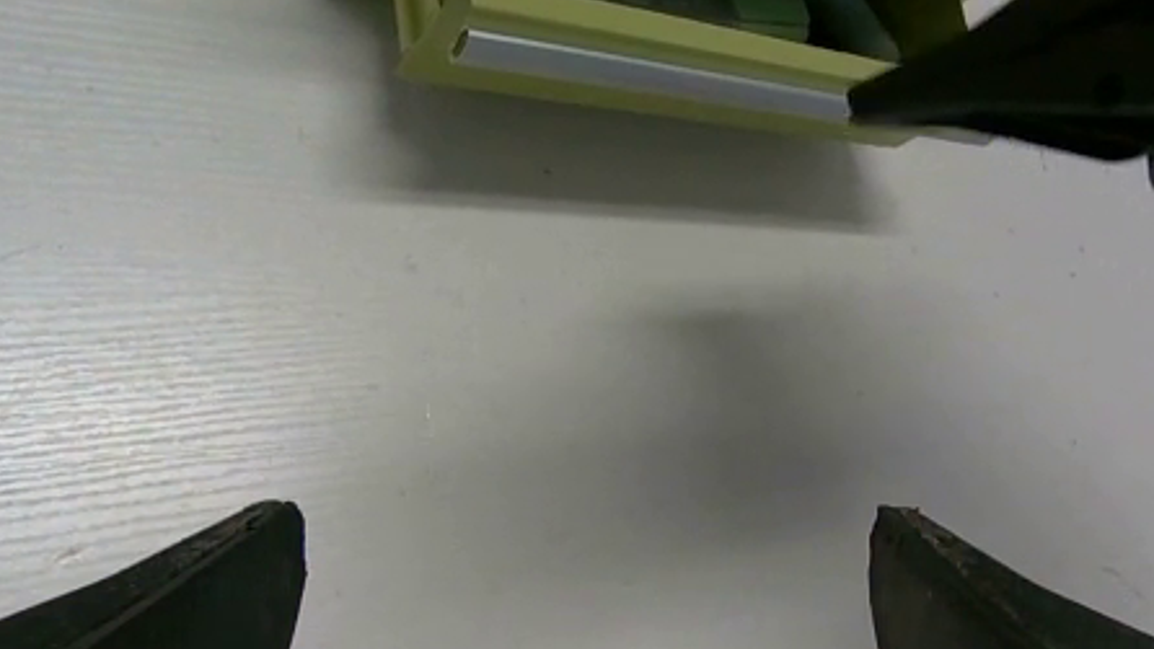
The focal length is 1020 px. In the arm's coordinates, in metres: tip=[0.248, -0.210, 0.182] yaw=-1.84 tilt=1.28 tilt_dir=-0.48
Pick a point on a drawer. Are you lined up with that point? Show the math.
Drawer: at (477, 3)
Going straight down, the gripper lands at: (256, 636)
Offset right in the picture: about 0.015 m
Offset up in the picture: about 0.162 m
Picture right, in the arm's axes = (cos(yaw), sin(yaw)) = (cos(-1.84), sin(-1.84)) = (-0.266, -0.964)
Picture up, in the arm's axes = (-sin(yaw), cos(yaw)) = (0.964, -0.266)
Move = offset right * picture right + offset up * picture up = 0.015 * (-0.266, -0.964) + 0.162 * (0.964, -0.266) = (0.152, -0.058) m
Target = tip + move = (0.248, -0.210) + (0.152, -0.058) = (0.400, -0.268) m
Length of the move = sqrt(0.152^2 + (-0.058)^2) = 0.163 m
Lined up (within 0.02 m)? 0.163 >= 0.02, so no
